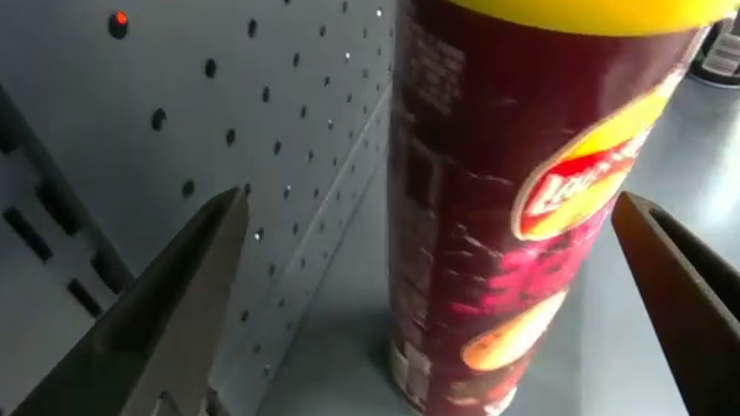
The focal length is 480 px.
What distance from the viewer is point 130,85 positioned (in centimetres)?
12.3

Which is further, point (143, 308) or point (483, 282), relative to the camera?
point (483, 282)

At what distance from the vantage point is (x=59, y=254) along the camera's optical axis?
11.1 cm

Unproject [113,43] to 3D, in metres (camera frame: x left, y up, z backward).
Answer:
(0.059, 0.038, -0.116)

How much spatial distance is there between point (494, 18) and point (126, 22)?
8.9 centimetres

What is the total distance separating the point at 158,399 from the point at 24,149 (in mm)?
58

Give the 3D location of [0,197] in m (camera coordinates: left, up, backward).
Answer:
(0.071, 0.002, -0.097)

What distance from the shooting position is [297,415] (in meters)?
0.227

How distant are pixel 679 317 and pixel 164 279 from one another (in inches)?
4.10

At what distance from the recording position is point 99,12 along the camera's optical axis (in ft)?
0.365

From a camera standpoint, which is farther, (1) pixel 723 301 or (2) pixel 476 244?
(2) pixel 476 244

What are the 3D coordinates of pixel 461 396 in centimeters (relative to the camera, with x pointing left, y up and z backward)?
(-3.7, -7.6, -18.8)

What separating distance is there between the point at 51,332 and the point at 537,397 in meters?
0.204

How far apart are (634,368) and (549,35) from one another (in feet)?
0.725

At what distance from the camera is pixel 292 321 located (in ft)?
0.818

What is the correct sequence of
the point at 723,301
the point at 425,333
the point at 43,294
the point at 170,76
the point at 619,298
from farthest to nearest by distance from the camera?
the point at 619,298, the point at 425,333, the point at 170,76, the point at 43,294, the point at 723,301

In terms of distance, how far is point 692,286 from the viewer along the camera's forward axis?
90 mm

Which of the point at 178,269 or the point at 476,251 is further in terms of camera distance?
the point at 476,251

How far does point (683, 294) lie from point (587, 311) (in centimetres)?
18.2

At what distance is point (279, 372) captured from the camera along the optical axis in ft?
0.794

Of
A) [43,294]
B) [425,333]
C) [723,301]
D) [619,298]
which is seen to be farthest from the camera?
[619,298]

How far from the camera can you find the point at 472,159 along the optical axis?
99 mm

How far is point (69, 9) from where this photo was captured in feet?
0.342
